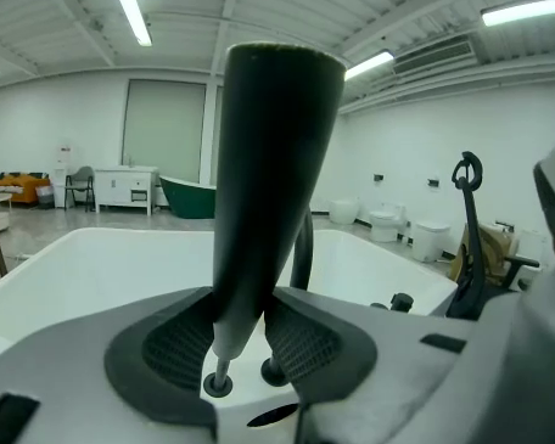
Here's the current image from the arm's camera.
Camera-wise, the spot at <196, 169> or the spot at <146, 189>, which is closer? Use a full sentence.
Of the spot at <196, 169> and the spot at <146, 189>, the one in front from the camera's view is the spot at <146, 189>.
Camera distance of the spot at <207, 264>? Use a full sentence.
The image puts the spot at <207, 264> at a depth of 84 cm.
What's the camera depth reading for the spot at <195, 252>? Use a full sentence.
The depth of the spot at <195, 252> is 81 cm.
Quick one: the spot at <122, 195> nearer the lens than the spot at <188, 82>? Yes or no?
yes
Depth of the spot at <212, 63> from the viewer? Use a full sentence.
The distance between the lens and the spot at <212, 63> is 236 cm.
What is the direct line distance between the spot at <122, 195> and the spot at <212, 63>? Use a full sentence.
A straight line from the spot at <122, 195> to the spot at <212, 63> would be 278 cm long.
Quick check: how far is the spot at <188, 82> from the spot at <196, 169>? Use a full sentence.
A string stretched from the spot at <188, 82> to the spot at <196, 169> would measure 180 cm.
